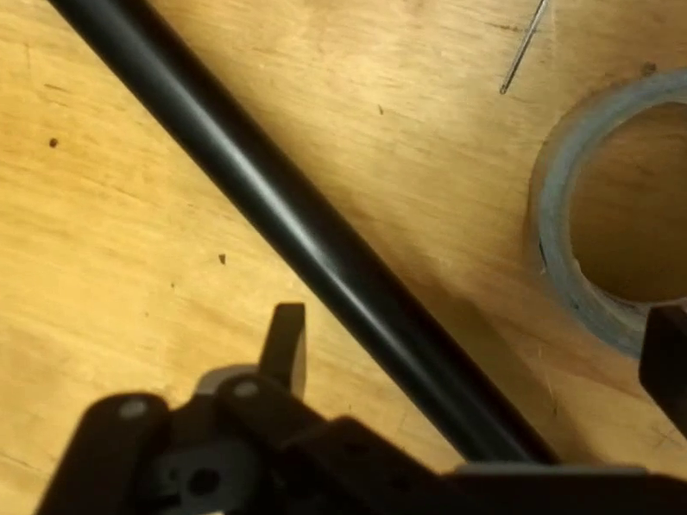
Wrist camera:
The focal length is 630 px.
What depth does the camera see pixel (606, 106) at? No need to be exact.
Around 8 in
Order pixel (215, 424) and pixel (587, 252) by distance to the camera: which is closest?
Pixel (215, 424)
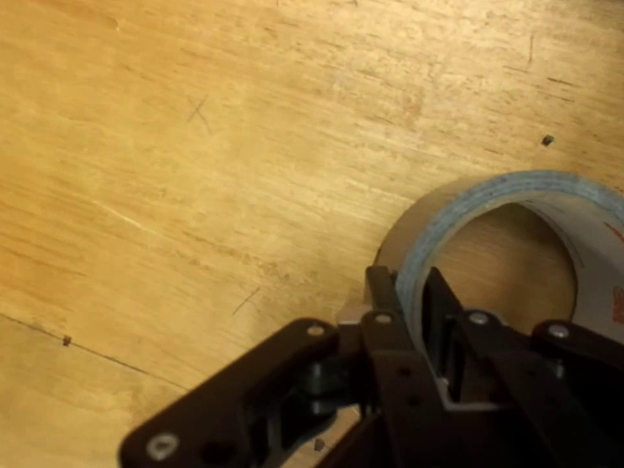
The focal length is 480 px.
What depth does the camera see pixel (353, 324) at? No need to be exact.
Around 5 in
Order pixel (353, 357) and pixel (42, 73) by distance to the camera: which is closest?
Pixel (353, 357)
